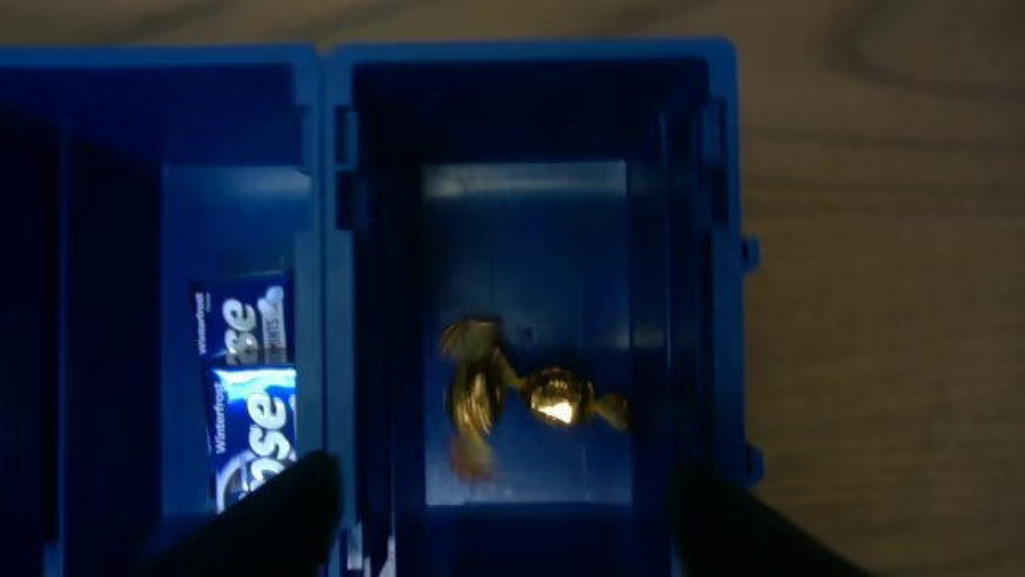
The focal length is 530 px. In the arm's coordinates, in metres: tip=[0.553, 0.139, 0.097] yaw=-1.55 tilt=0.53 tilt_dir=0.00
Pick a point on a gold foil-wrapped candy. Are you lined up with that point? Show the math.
Gold foil-wrapped candy: pixel (554, 398)
Going straight down, the gripper lands at: (509, 383)
Error right in the picture ≈ 0.017 m
Error up in the picture ≈ -0.005 m
Picture right, in the arm's axes = (cos(yaw), sin(yaw)) = (cos(-1.55), sin(-1.55)) = (0.021, -1.000)
Picture up, in the arm's axes = (-sin(yaw), cos(yaw)) = (1.000, 0.021)
Move = error right × picture right + error up × picture up = 0.017 × (0.021, -1.000) + (-0.005) × (1.000, 0.021) = (-0.005, -0.017) m
Goal = tip + move = (0.553, 0.139) + (-0.005, -0.017) = (0.548, 0.122) m
Distance to move = √((-0.005)² + (-0.017)²) = 0.018 m
Lined up (within 0.02 m)? 0.018 < 0.02, so yes
